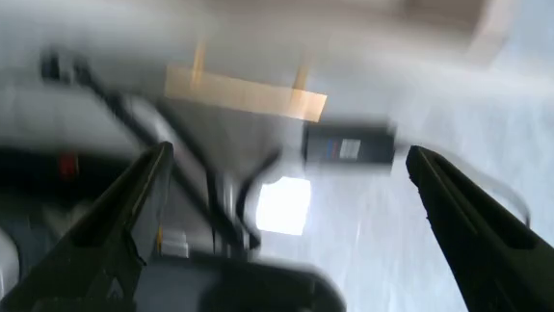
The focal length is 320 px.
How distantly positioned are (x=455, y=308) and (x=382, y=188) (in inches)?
17.30

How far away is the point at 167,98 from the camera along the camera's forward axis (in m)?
0.74

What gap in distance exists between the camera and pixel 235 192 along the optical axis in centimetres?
79.8

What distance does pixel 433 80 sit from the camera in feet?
2.42

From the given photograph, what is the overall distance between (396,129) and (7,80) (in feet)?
3.00

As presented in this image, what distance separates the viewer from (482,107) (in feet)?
2.48

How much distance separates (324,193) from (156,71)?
0.50 meters

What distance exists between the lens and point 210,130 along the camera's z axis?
0.76 metres

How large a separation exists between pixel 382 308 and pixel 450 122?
54.2 cm

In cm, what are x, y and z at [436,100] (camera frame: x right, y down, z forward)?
(37.6, -13.0, 74.9)

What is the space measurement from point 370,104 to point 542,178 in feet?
1.56

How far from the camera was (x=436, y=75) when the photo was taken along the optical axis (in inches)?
29.05

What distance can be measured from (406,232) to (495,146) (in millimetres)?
303

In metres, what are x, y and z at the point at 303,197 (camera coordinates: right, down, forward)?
(0.066, 0.108, 0.812)

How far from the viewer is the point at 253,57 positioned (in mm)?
716

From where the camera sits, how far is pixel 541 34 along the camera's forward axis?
29.00 inches

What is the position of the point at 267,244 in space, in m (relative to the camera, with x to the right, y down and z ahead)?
(-0.026, 0.236, 0.835)

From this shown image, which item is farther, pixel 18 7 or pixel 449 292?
pixel 449 292

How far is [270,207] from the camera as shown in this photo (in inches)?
31.99
